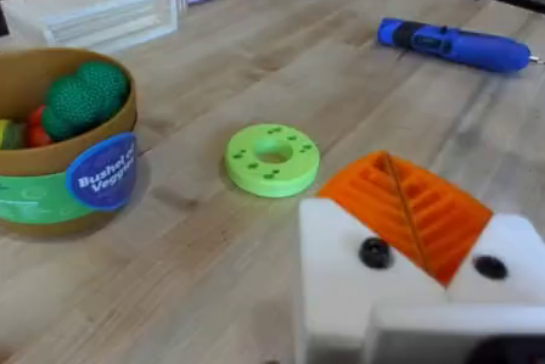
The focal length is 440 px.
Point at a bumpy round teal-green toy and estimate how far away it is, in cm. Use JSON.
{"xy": [85, 96], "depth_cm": 32.7}
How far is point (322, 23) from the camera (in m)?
0.712
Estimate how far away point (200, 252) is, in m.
0.352
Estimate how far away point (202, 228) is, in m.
0.370
